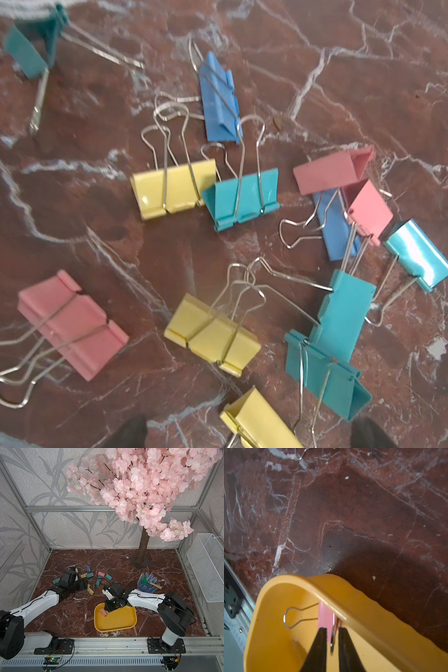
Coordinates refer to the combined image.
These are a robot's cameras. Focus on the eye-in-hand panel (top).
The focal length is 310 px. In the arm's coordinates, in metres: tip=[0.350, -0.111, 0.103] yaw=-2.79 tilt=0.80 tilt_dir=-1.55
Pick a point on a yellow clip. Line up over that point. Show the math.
Yellow clip: at (268, 438)
Spot straight below the gripper: (195, 396)
Offset right in the picture ≈ 0.036 m
Offset up in the picture ≈ -0.018 m
Picture right, in the arm's axes = (cos(yaw), sin(yaw)) = (cos(-2.79), sin(-2.79)) = (-0.939, -0.344)
Picture up, in the arm's axes = (-sin(yaw), cos(yaw)) = (0.344, -0.939)
Move = offset right × picture right + offset up × picture up = 0.036 × (-0.939, -0.344) + (-0.018) × (0.344, -0.939) = (-0.040, 0.005) m
Goal = tip + move = (0.350, -0.111) + (-0.040, 0.005) = (0.310, -0.106) m
Distance to move = √((-0.040)² + 0.005²) = 0.040 m
Lined up before moving (within 0.02 m)? 0.040 ≥ 0.02, so no
